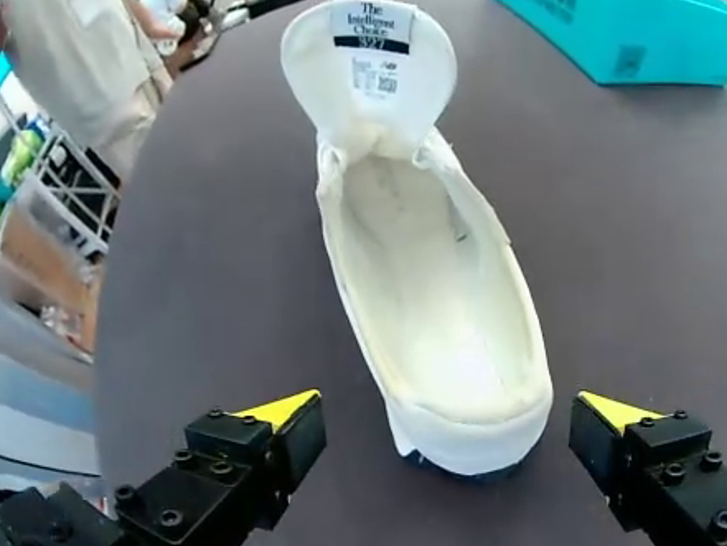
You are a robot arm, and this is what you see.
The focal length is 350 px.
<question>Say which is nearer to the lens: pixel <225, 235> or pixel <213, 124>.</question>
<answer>pixel <225, 235></answer>
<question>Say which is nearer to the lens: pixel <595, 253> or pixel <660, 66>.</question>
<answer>pixel <595, 253></answer>
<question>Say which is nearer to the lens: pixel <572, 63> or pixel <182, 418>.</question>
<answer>pixel <182, 418></answer>
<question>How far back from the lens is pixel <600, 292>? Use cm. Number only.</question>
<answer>20.1</answer>
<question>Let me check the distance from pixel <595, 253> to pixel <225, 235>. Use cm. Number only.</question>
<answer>31.8</answer>
